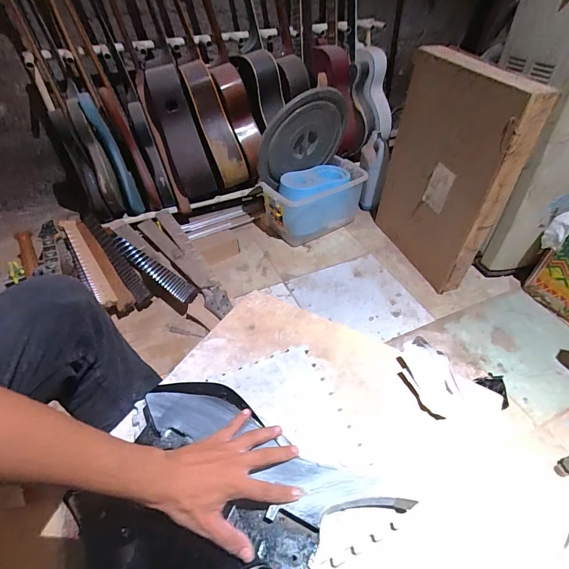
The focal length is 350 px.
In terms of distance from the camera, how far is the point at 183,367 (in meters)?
0.623

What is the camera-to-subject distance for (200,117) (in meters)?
1.323

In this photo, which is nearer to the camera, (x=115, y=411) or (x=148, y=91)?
(x=115, y=411)

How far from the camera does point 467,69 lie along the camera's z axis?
95.3 cm

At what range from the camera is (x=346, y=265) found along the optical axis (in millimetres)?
1390

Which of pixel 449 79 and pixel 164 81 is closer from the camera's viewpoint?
pixel 449 79

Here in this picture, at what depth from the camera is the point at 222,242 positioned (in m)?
1.457

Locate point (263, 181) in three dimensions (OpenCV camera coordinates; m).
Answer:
(-0.091, -0.437, 1.487)

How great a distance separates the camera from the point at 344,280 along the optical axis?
133.5cm

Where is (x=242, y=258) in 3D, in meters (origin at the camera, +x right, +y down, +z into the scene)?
(-0.172, -0.108, 1.439)

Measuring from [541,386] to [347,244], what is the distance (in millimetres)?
815

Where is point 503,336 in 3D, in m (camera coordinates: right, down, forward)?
(0.716, 0.171, 1.143)

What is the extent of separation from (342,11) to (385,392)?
157.8cm

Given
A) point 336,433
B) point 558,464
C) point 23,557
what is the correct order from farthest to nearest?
point 558,464
point 23,557
point 336,433

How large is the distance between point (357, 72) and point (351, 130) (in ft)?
0.825

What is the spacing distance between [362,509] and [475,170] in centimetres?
95.9

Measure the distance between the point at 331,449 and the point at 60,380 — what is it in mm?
382

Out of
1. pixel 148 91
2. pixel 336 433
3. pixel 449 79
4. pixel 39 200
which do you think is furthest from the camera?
pixel 39 200

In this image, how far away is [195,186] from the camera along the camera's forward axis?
1.521m

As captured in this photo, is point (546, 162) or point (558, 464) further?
point (546, 162)

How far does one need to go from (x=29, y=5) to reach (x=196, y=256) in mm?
990

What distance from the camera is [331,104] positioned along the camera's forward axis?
1.273 metres

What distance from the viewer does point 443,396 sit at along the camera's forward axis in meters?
0.563
